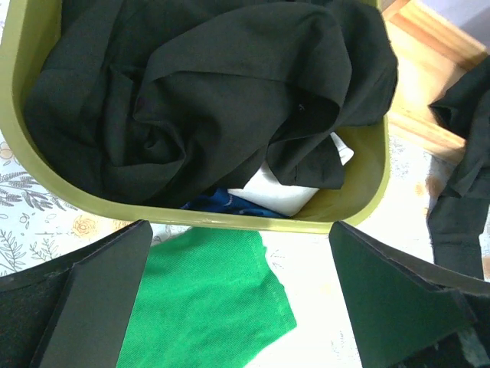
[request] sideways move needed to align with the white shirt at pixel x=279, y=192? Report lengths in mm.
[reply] 32mm right.
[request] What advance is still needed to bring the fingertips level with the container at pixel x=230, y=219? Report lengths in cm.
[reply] Approximately 2.4cm.
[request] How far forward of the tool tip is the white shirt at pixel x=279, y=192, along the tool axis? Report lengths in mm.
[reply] 79mm forward.
